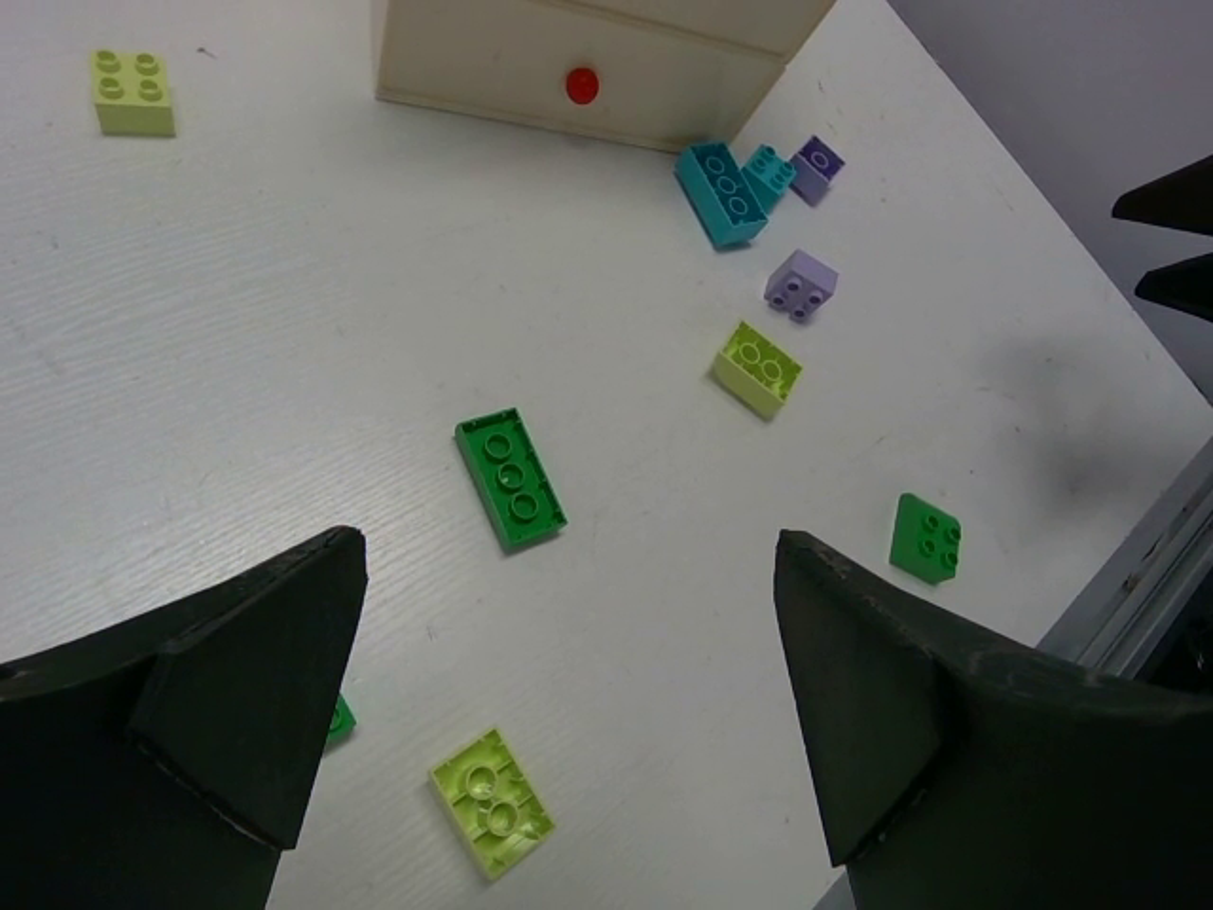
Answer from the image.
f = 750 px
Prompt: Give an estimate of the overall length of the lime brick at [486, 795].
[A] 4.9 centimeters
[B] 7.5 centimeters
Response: [A] 4.9 centimeters

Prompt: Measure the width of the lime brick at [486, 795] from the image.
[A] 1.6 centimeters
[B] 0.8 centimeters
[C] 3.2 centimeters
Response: [C] 3.2 centimeters

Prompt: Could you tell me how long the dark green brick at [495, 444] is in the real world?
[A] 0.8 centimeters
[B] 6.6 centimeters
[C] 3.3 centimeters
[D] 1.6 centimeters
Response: [B] 6.6 centimeters

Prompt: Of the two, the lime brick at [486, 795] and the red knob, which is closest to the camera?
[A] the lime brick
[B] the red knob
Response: [A] the lime brick

